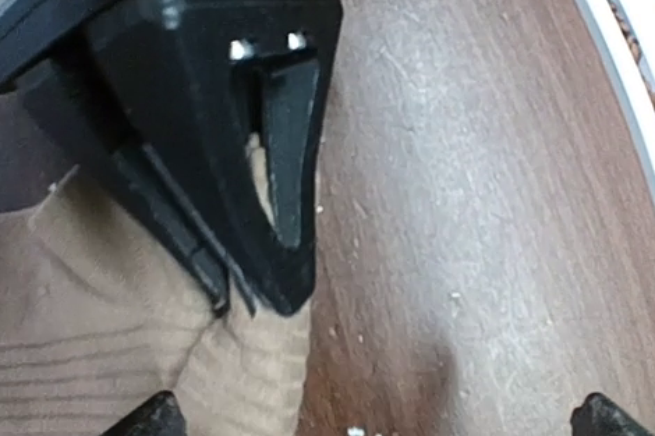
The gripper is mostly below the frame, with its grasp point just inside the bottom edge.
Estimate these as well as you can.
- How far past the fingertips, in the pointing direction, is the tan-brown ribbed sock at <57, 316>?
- 2.9 cm
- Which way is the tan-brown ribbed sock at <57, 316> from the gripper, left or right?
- Left
